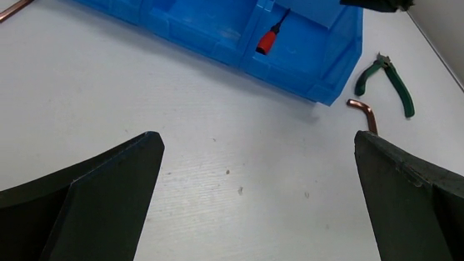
To get my fingers lined up with the brown L-shaped hex key seen at (6, 13), which way and how far do I move sideways?
From here, 332 mm left.
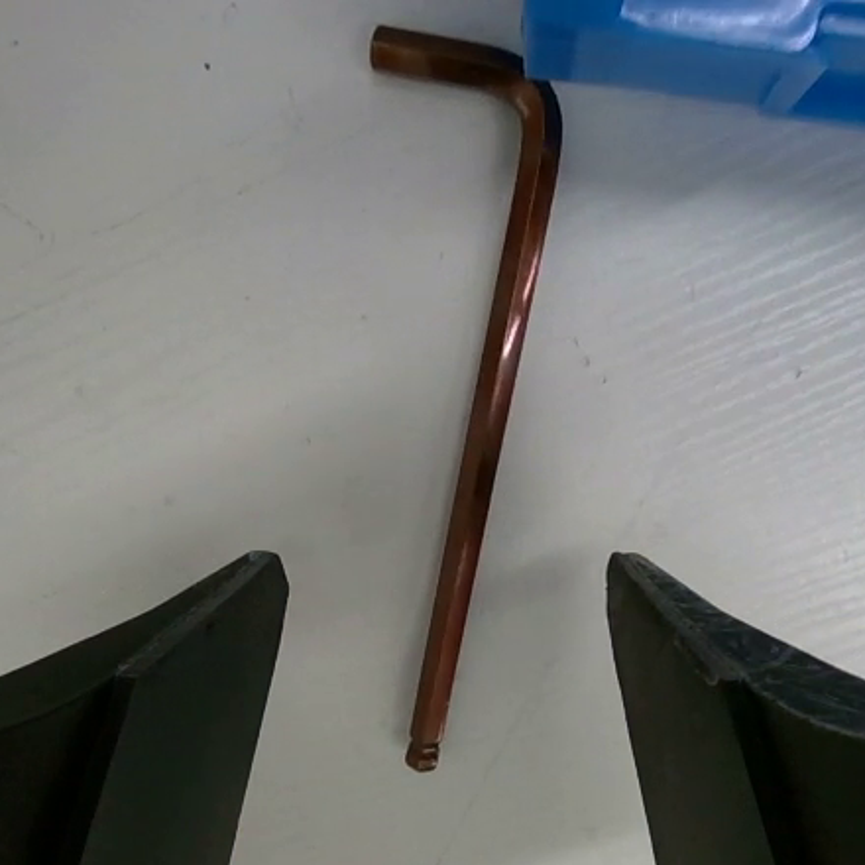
To get my fingers lined up with the copper-brown L-shaped hex key seen at (405, 54), which way and how far do I move sideways?
From here, 6 mm left.
